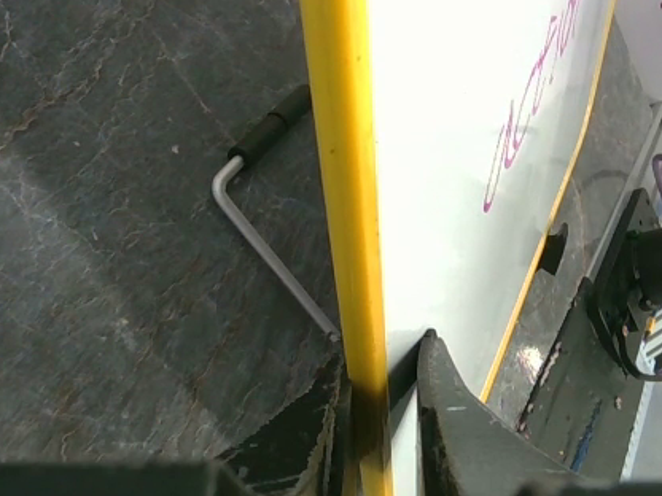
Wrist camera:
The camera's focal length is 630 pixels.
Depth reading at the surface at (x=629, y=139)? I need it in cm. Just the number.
59.1
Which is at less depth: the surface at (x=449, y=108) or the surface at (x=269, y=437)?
surface at (x=269, y=437)
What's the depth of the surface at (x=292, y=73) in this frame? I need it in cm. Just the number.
27.3
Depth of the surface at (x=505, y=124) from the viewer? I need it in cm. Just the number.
16.4
